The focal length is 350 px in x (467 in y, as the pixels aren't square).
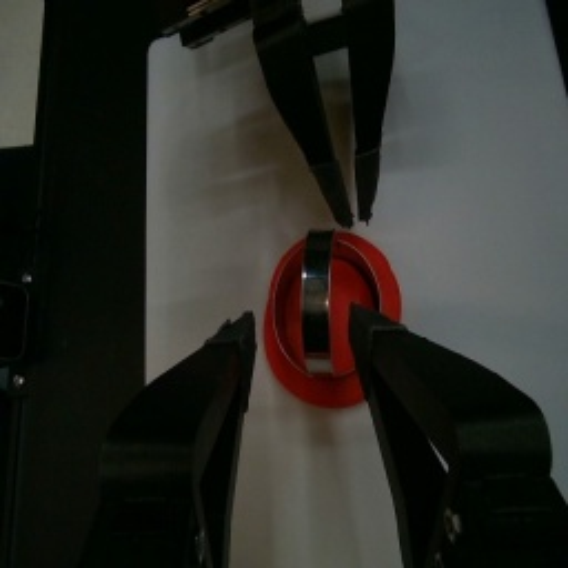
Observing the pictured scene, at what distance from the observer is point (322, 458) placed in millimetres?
209

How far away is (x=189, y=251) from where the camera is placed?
24.8 cm

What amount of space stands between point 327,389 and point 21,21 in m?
0.37

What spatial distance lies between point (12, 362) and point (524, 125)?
1.219 ft

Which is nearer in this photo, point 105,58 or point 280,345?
point 280,345

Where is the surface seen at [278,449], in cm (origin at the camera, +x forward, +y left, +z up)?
(21.6, 0.3, -7.7)

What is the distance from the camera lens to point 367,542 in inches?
7.73

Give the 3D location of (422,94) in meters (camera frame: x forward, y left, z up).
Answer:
(0.217, -0.088, 0.090)

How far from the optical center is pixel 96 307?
0.856ft

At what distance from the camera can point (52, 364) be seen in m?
0.26

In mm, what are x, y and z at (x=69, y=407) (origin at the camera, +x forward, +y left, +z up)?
(255, 158, -68)

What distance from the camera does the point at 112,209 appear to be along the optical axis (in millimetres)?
269

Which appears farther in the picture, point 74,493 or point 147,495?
point 74,493

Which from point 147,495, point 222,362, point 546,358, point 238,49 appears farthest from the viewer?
point 238,49

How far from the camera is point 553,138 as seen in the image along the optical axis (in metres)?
0.20

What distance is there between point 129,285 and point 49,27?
20.3 centimetres

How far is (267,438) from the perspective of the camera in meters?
0.22

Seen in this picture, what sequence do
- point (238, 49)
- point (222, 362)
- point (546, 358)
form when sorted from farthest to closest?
point (238, 49)
point (546, 358)
point (222, 362)

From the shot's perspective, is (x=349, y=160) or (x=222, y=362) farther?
(x=349, y=160)

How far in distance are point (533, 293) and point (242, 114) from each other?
204mm

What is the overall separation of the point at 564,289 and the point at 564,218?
30mm

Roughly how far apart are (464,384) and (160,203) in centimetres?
23.1

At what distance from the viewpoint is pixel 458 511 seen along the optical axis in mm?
71
